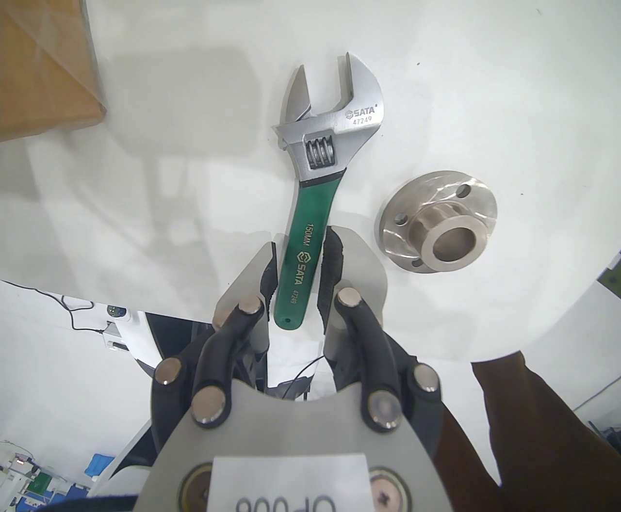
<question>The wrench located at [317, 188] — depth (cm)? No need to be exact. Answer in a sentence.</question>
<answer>Seen from the camera, the wrench located at [317, 188] lies at a depth of 11 cm.</answer>
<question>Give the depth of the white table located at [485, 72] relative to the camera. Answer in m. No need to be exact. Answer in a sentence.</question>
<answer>The white table located at [485, 72] appears at a camera distance of 0.09 m.</answer>
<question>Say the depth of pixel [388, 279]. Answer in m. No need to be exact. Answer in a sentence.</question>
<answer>The distance between the lens and pixel [388, 279] is 0.14 m.</answer>
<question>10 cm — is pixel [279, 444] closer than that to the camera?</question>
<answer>yes</answer>
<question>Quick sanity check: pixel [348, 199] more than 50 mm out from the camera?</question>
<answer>yes</answer>
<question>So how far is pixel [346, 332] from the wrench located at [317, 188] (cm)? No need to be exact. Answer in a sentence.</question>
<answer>Taking depth into account, pixel [346, 332] and the wrench located at [317, 188] are 7 cm apart.</answer>
